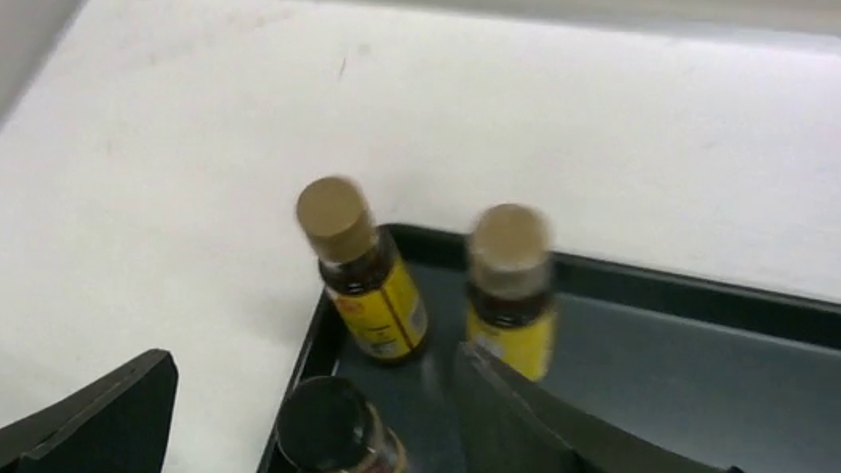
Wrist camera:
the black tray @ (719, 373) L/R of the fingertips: right
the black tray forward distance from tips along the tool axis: 9.0 cm
